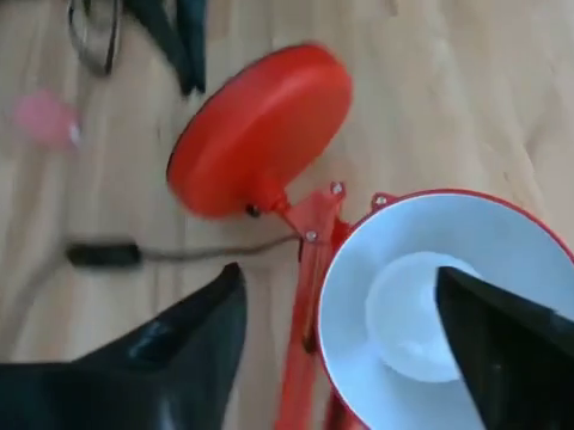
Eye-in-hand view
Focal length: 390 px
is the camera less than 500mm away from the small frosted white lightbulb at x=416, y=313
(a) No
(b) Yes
(b) Yes
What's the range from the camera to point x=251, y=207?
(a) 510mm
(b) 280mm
(b) 280mm
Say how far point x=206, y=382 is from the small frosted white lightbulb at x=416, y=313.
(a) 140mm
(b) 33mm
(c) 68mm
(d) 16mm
(a) 140mm
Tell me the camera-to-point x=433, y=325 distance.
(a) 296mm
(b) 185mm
(b) 185mm
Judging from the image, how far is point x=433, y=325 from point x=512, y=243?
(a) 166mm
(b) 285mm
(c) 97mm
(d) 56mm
(d) 56mm
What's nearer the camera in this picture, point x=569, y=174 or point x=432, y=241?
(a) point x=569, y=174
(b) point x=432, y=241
(b) point x=432, y=241
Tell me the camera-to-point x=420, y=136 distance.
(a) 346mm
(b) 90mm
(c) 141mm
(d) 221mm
(a) 346mm
